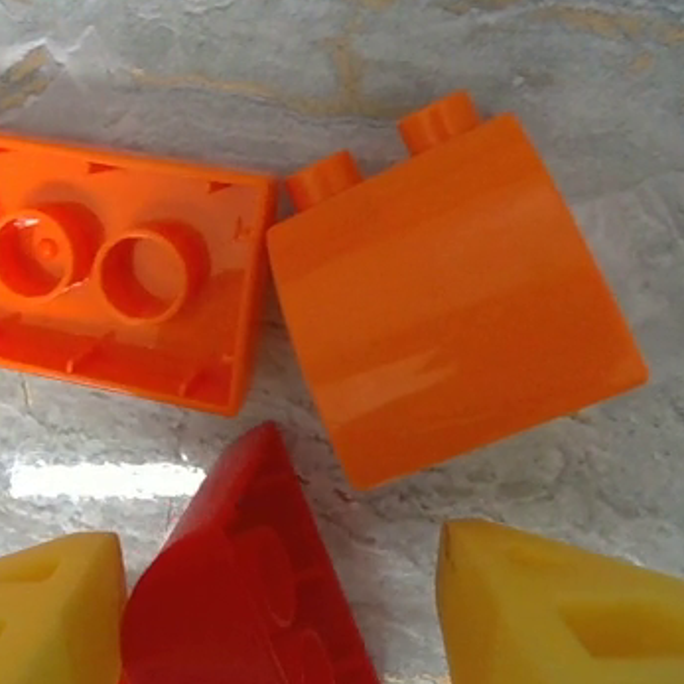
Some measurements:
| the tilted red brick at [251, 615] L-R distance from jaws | left 3 millimetres |
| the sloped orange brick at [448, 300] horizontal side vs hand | right |
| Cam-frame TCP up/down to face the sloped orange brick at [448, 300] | up |
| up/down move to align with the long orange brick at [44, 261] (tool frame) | up 27 millimetres |
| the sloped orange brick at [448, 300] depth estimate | 79 millimetres |
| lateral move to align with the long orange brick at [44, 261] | left 33 millimetres |
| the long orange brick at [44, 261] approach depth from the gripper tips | 29 millimetres |
